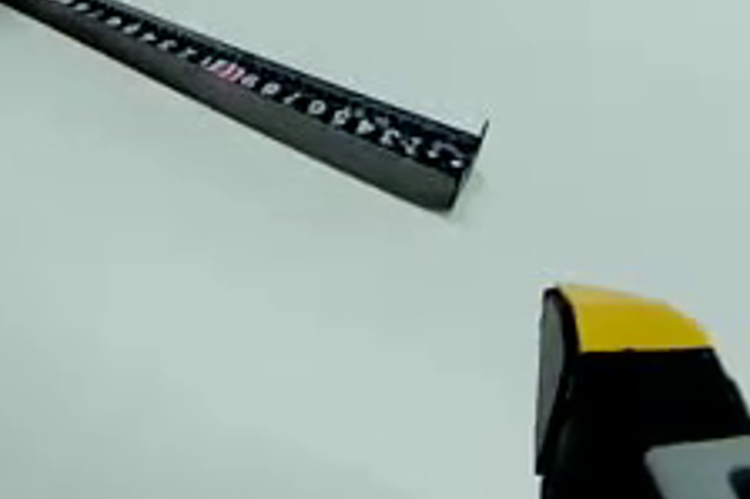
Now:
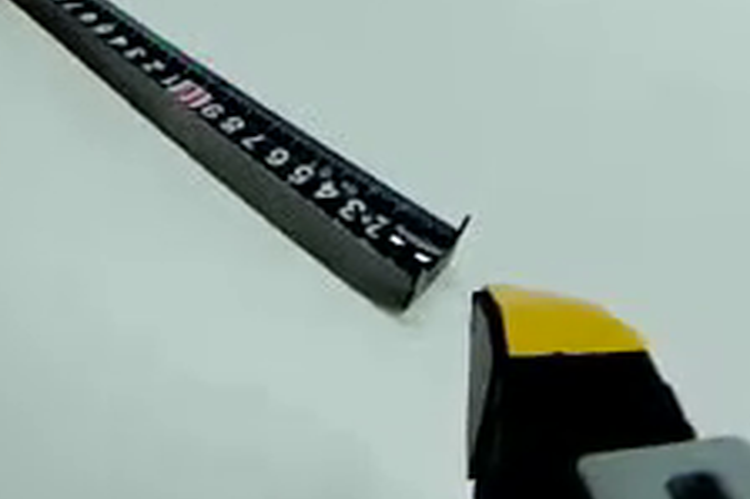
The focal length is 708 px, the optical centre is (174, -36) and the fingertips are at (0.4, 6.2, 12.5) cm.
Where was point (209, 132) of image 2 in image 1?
[252, 99]
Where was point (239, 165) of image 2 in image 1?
[284, 121]
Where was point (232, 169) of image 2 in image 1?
[279, 125]
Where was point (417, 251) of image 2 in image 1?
[451, 159]
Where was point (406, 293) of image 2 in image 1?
[451, 195]
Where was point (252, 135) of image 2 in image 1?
[290, 94]
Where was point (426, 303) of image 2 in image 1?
[466, 203]
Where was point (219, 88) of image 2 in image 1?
[249, 61]
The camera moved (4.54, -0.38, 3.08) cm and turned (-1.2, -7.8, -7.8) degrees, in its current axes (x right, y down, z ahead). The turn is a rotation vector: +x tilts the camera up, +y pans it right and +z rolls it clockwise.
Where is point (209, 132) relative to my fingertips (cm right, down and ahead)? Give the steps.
Match in image 1: (252, 99)
Lens distortion: small
Without the rotation = (252, 99) rotated by (1.2, 7.8, 7.8) degrees = (332, 103)
Shift in x = 332 − 209 = 123 px
Pixels from centre = 332 − 174 = 158 px
Depth = (focal length × move right − pixels from centre × move ahead) / shift = (708 × 4.54 − 158 × 3.08) / 123 = (3214.32 − 486.64) / 123 = 2727.68 / 123 = 22.2 cm
Right of the camera = (x − centre x) × depth / focal length = (209 − 174) × 22.2 / 708 = 1.1 cm
Down from the camera = (y − centre y) × depth / focal length = (132 − (-36)) × 22.2 / 708 = 5.3 cm
From the fingertips = (right, down, depth) − fingertips = (1.1, 5.3, 22.2) − (0.4, 6.2, 12.5) = (0.7, -0.9, 9.7) cm
Between the fingers? no
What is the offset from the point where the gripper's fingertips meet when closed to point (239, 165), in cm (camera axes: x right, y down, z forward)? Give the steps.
Match in image 1: (284, 121)
Lens distortion: small
Without the rotation = (284, 121) rotated by (1.2, 7.8, 7.8) degrees = (362, 130)
Shift in x = 362 − 239 = 123 px
Pixels from centre = 362 − 174 = 188 px
Depth = (focal length × move right − pixels from centre × move ahead) / shift = (708 × 4.54 − 188 × 3.08) / 123 = (3214.32 − 579.04) / 123 = 2635.28 / 123 = 21.4 cm
Right of the camera ≈ 2.0 cm
Down from the camera ≈ 6.3 cm
From the fingertips = (right, down, depth) − fingertips = (2.0, 6.3, 21.4) − (0.4, 6.2, 12.5) = (1.6, 0.1, 8.9) cm
Between the fingers? no
